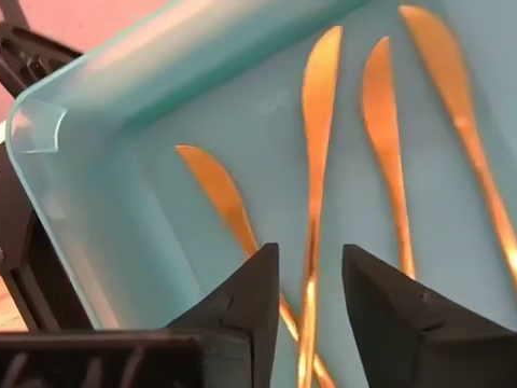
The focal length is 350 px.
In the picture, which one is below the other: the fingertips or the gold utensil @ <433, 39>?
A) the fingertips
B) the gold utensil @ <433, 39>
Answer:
A
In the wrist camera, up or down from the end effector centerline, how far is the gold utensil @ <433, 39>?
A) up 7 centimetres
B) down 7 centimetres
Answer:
A
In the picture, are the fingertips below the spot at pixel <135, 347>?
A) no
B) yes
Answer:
A
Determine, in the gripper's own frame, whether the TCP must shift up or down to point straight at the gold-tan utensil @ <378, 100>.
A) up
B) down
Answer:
A
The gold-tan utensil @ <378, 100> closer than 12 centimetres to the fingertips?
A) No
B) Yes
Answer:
B
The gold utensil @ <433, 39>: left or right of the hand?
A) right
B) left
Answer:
A
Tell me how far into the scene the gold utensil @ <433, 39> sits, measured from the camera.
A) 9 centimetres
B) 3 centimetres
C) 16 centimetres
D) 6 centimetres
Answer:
C
